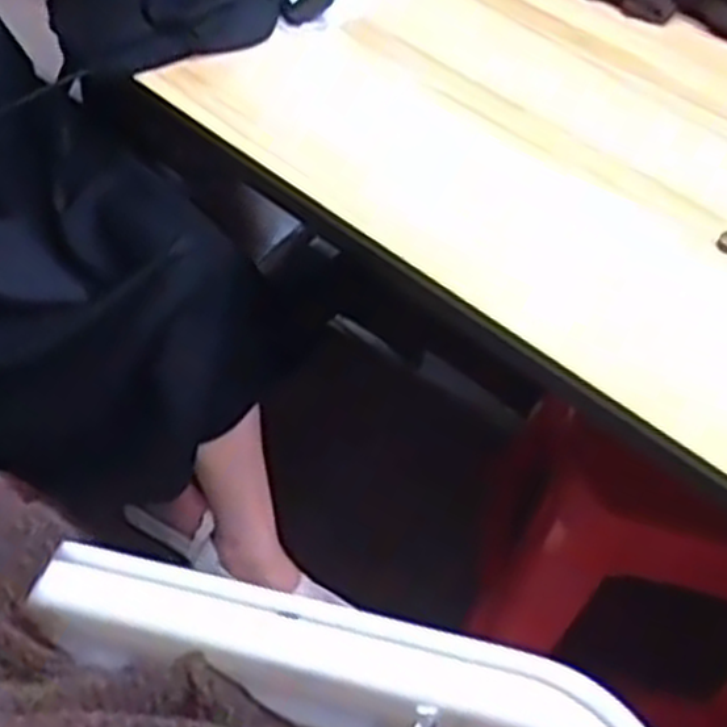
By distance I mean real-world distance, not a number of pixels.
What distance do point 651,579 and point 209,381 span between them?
0.487 m

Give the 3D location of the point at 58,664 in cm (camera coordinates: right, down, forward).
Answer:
(-16.1, 15.9, 55.3)

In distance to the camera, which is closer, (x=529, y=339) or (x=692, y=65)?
(x=529, y=339)

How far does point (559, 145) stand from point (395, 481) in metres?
0.440

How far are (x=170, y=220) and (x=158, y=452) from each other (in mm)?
318

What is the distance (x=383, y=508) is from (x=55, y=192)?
1.674 feet

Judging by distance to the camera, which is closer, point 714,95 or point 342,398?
point 714,95

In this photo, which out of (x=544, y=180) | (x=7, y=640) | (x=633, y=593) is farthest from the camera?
(x=633, y=593)

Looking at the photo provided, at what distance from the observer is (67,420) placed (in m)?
1.120

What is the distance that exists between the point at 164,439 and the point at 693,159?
626mm

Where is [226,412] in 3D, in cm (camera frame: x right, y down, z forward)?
(-15.0, 5.3, 113.4)

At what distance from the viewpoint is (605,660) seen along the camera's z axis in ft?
3.653

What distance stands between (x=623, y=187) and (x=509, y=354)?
200 mm

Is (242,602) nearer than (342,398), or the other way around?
(242,602)

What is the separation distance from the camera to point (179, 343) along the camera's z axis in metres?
1.054

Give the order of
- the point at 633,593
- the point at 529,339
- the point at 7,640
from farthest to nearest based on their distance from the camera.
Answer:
the point at 633,593, the point at 529,339, the point at 7,640

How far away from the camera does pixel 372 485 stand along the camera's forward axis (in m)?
1.194

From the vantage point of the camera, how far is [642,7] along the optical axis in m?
1.037

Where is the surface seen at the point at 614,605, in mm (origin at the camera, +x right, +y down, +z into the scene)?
(252, 242, 1083)

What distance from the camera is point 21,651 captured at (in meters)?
0.545

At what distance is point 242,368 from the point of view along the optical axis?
1.098m

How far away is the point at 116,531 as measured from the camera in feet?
4.478

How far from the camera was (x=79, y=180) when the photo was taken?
3.158 feet
